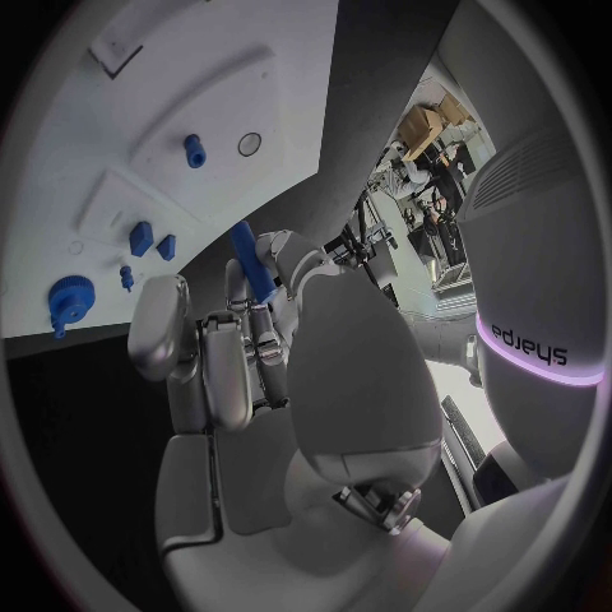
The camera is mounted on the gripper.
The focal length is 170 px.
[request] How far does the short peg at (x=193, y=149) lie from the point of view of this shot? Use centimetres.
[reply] 8.1 cm
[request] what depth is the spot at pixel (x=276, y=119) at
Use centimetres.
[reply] 11.3 cm
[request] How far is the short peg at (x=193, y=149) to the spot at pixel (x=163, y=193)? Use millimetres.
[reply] 50 mm
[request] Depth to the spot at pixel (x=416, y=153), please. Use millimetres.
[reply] 1412 mm
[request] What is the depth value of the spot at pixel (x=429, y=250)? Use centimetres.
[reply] 263.8 cm
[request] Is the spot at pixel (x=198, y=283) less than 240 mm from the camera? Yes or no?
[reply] no
